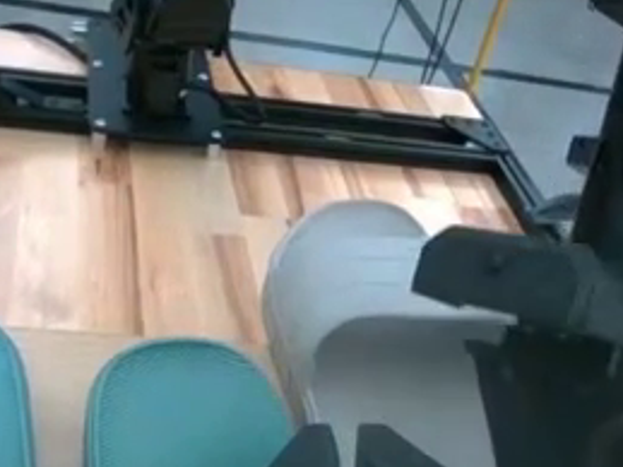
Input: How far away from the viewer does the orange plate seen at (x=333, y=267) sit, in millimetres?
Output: not in this picture
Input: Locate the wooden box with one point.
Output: not in frame
